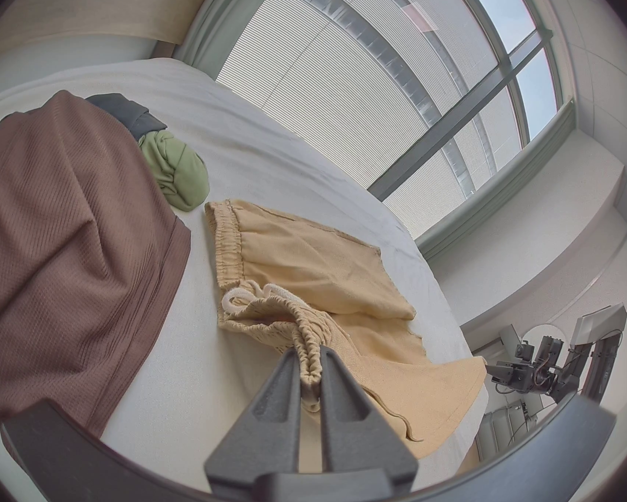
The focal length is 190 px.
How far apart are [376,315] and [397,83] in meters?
1.372

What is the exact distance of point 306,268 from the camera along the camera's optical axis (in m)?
0.231

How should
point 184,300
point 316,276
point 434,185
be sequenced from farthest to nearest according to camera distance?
point 434,185
point 316,276
point 184,300

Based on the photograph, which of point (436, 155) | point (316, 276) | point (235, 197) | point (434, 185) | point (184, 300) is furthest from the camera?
point (434, 185)

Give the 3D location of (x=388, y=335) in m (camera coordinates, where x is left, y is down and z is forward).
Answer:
(-0.144, 0.161, 0.335)

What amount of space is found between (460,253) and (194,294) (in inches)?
89.79

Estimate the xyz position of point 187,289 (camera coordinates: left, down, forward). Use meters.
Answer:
(0.125, 0.038, 0.167)

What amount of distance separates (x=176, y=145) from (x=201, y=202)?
0.087 meters

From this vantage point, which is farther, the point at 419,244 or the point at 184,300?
the point at 419,244

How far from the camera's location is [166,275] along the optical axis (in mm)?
149

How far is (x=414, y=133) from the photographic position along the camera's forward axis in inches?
46.71

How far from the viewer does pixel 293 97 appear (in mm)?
927

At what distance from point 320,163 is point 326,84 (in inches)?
22.22

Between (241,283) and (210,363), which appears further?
(241,283)

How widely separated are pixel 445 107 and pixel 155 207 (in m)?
1.748

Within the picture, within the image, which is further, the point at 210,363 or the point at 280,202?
the point at 280,202

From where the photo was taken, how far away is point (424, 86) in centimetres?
92.3

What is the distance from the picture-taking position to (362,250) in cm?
47.5

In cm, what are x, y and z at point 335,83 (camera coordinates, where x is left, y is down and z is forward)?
(-13.7, -97.8, 89.5)

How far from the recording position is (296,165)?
578 mm

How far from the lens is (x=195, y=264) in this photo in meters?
0.188

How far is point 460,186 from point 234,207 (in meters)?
1.944

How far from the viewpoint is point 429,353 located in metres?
0.427
